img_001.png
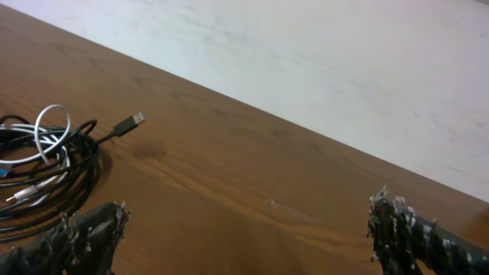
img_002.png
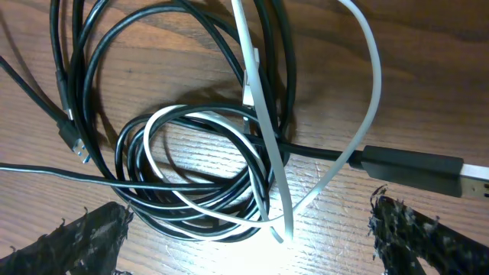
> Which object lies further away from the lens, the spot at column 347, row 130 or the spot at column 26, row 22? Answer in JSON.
{"result": "spot at column 26, row 22"}
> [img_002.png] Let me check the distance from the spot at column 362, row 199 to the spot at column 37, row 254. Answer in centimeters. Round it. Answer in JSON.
{"result_cm": 15}
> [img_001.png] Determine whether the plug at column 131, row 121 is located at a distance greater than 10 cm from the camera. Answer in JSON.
{"result": true}
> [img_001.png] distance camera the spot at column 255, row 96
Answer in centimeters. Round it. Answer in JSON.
{"result_cm": 61}
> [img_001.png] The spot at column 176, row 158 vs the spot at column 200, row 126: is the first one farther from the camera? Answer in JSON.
{"result": false}
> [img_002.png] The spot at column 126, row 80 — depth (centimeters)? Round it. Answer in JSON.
{"result_cm": 16}
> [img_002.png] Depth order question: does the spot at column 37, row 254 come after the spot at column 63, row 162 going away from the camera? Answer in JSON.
{"result": false}
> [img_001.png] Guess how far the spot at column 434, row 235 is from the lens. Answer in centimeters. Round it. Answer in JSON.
{"result_cm": 7}
